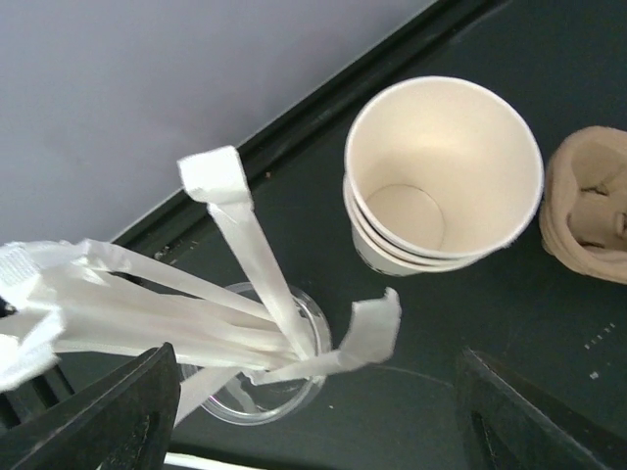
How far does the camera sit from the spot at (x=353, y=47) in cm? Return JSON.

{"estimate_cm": 38.0}

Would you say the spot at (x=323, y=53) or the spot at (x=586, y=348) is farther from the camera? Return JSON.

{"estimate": "spot at (x=323, y=53)"}

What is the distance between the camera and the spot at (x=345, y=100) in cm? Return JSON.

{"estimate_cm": 36.0}

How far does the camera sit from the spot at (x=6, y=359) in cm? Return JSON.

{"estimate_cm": 7.9}

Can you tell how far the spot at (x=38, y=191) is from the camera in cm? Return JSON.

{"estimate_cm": 26.5}

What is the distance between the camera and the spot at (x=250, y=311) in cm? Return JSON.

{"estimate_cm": 17.5}

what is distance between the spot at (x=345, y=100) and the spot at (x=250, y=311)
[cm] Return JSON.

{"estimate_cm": 25.3}

